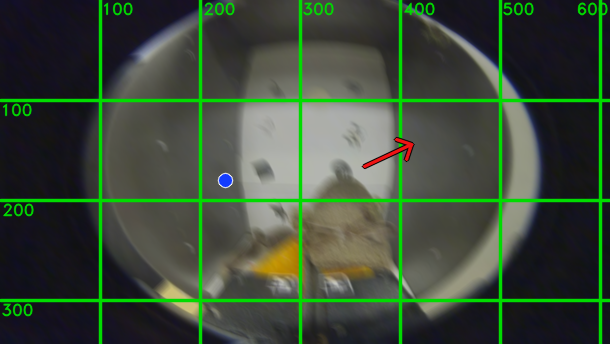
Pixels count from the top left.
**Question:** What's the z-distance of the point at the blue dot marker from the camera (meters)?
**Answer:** 0.280 m

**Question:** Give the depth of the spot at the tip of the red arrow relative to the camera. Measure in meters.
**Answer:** 0.236 m

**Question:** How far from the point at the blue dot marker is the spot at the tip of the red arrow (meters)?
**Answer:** 0.371 m

